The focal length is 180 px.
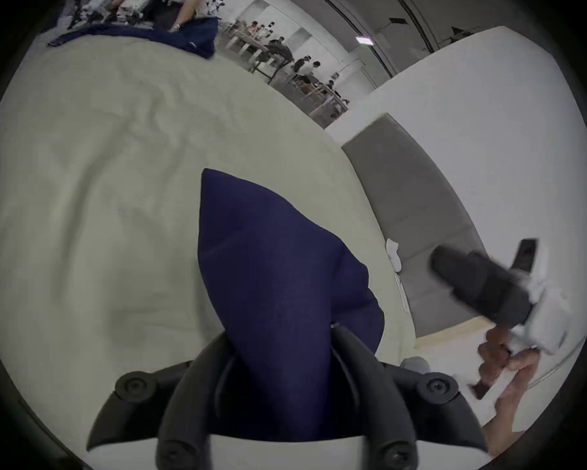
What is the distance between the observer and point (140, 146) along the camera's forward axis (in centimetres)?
14.9

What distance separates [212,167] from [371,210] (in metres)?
0.73

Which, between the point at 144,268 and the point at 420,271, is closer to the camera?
the point at 144,268

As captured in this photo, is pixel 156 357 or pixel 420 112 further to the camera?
pixel 420 112

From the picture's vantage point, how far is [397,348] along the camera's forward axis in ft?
1.30

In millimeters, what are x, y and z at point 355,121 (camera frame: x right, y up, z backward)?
(477, 869, -1206)

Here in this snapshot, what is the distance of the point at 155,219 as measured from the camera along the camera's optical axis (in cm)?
14.2

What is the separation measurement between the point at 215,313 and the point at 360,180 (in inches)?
37.37

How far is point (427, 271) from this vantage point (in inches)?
22.90

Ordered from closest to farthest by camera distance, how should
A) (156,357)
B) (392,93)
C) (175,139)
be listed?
(156,357) → (175,139) → (392,93)

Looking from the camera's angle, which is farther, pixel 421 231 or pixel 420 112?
pixel 420 112

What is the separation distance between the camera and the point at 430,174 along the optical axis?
2.103 ft

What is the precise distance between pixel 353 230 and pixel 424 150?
639mm

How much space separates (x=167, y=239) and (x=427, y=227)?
809 mm

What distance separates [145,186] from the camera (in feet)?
0.47

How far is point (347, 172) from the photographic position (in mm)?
787

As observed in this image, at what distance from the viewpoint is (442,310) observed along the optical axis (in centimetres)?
49.9

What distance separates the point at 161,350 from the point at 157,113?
0.965ft

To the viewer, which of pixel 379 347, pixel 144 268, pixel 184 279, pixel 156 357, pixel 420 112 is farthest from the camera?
pixel 420 112

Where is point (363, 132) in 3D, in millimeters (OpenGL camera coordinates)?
(425, 623, -965)

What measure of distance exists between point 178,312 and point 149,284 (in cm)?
3.3

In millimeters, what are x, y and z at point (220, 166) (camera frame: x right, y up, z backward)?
(-101, 95, -234)

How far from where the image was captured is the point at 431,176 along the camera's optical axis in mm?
636
